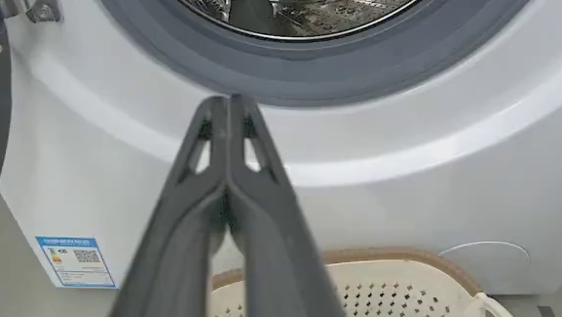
### Given 8 inches, is the point at (x=158, y=58) nearer the camera than that?
A: No B: Yes
A: No

### What distance is there between the point at (x=121, y=78) and the point at (x=84, y=259)?
A: 10.5 inches B: 6.8 inches C: 2.9 inches D: 4.5 inches
A: 10.5 inches

### Please determine how far apart the point at (x=18, y=257) and the point at (x=257, y=76) are.
A: 10.2 inches B: 19.2 inches
B: 19.2 inches

### Checking: how far is the point at (x=243, y=59) from my camera right now?
A: 16.6 inches B: 11.0 inches
A: 16.6 inches

### Quick one: the point at (x=18, y=257) nearer the lens than the point at (x=84, y=259)?
A: No B: Yes
A: No

